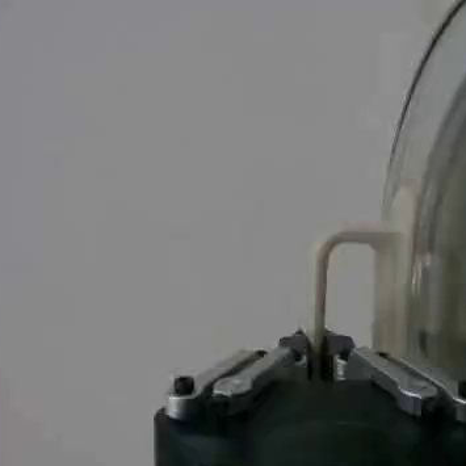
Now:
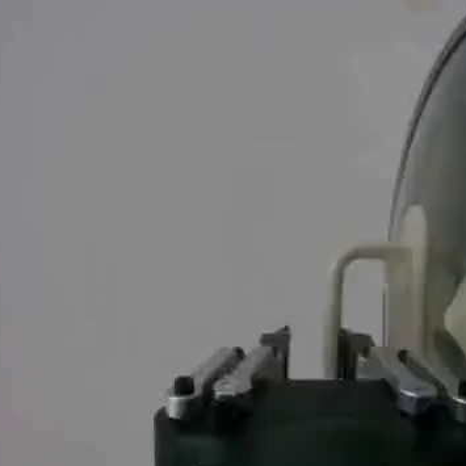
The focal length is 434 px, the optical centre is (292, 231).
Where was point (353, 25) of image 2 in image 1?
[366, 35]
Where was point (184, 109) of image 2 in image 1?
[199, 113]
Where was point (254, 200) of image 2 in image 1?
[267, 204]
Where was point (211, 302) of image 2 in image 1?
[224, 305]
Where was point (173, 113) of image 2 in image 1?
[189, 117]
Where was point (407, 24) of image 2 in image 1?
[418, 35]
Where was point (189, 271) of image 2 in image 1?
[202, 273]
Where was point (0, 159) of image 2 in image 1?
[15, 159]
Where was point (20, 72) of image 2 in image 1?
[37, 74]
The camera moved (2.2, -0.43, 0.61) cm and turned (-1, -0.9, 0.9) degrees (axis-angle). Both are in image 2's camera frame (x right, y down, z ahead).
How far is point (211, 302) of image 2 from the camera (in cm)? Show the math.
Match in image 1: (224, 305)
Lens distortion: small
With the camera's turn undone = (224, 305) rotated by (1, 0.9, -0.9) degrees = (232, 298)
Disparity in x = 232 − 211 = 21 px
Pixels from centre = 232 − 292 = -60 px
Depth = (focal length × move right − pixels from centre × move ahead) ÷ disparity = (434 × 2.2 − (-60) × 0.61) ÷ 21 = (954.8 − (-36.6)) ÷ 21 = 991.4 ÷ 21 = 47.2 cm
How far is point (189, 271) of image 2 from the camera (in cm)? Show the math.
Match in image 1: (202, 273)
Lens distortion: small
With the camera's turn undone = (202, 273) rotated by (1, 0.9, -0.9) degrees = (210, 267)
Disparity in x = 210 − 189 = 21 px
Pixels from centre = 210 − 292 = -82 px
Depth = (focal length × move right − pixels from centre × move ahead) ÷ disparity = (434 × 2.2 − (-82) × 0.61) ÷ 21 = (954.8 − (-50.02)) ÷ 21 = 1004.82 ÷ 21 = 47.8 cm
